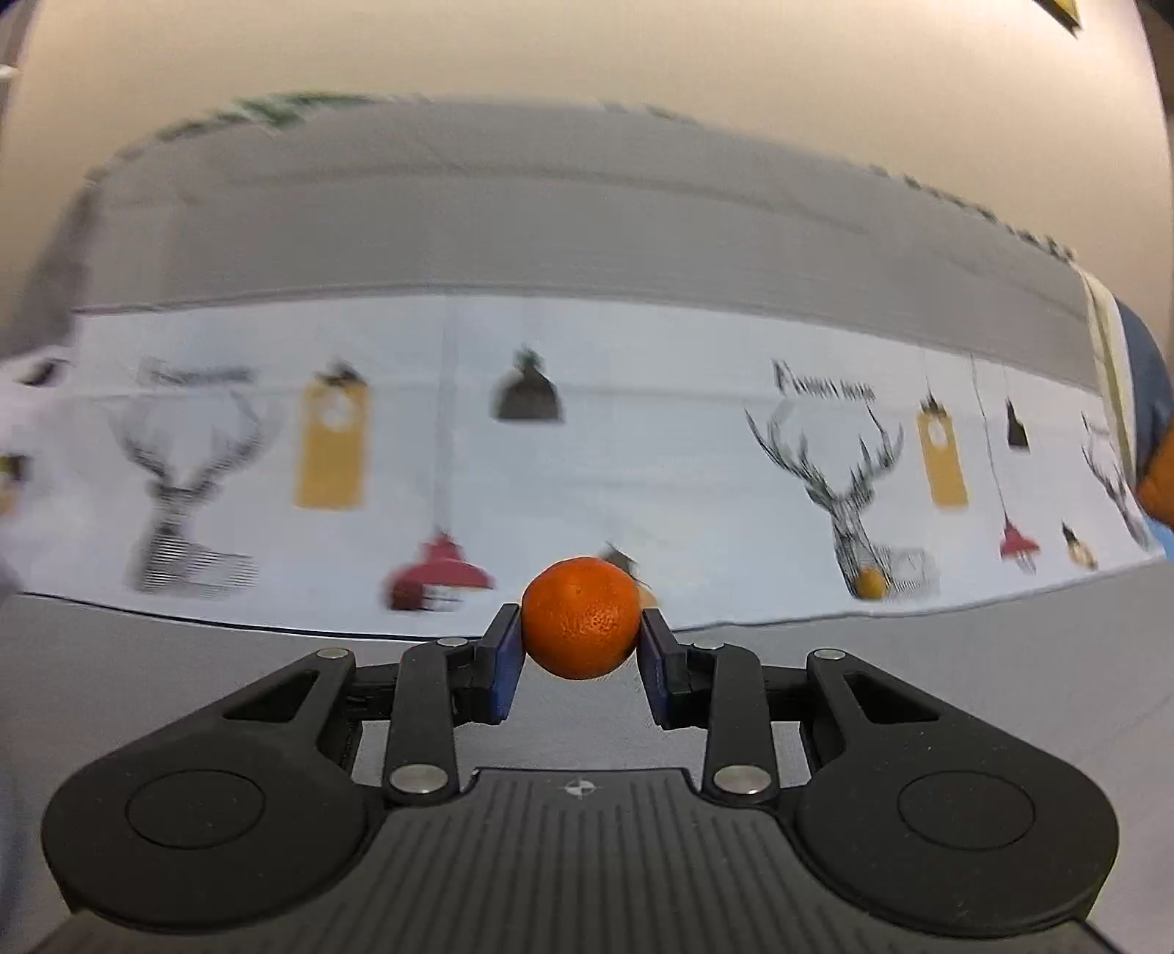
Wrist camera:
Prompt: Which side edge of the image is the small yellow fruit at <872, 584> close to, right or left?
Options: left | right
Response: right

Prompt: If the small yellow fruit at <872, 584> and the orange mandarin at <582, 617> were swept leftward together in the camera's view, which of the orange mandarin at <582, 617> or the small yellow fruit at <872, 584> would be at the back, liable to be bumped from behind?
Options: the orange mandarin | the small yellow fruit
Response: the small yellow fruit

